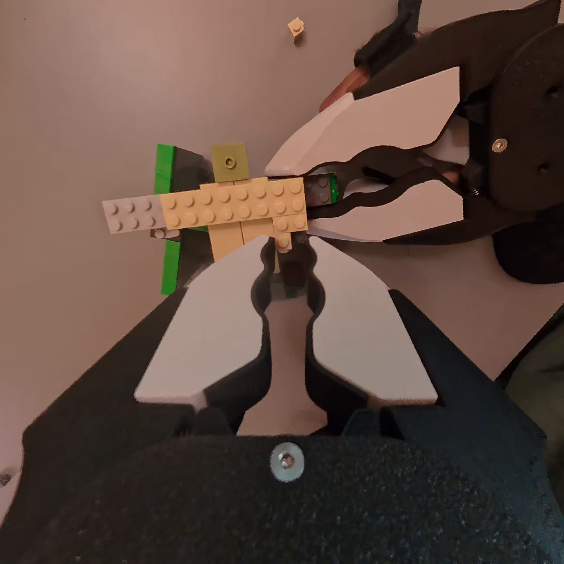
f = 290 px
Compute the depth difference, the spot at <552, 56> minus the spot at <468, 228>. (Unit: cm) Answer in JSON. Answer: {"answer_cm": -4.8}
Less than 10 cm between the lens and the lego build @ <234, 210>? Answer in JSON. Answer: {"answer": false}
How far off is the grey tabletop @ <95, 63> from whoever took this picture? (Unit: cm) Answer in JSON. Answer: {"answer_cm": 18.9}
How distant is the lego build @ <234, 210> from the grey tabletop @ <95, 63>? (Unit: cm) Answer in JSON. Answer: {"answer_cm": 16.1}
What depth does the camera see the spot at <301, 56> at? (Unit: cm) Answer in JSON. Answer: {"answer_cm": 19.0}
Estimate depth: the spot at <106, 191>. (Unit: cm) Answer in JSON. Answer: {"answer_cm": 21.8}
